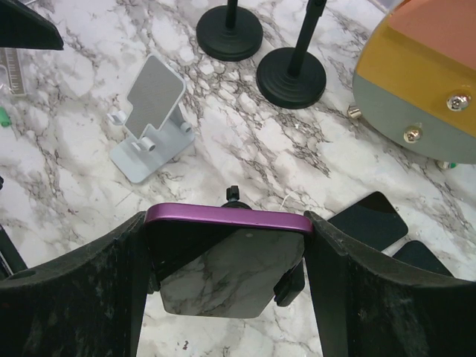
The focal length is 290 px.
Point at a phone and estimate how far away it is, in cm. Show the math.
Pixel: (225, 256)
Endpoints: (152, 256), (290, 268)
Size in the image = √((290 - 152)² + (268 - 256)²) = 139 px
Real size ≈ 6.9 cm
Depth = focal length × real size / size in the image = 290 × 6.9 / 139 = 14.4 cm
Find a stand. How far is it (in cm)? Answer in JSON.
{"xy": [228, 30], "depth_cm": 47.6}
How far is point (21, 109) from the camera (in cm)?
42.2
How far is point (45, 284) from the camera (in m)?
0.065
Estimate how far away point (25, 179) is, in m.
0.387
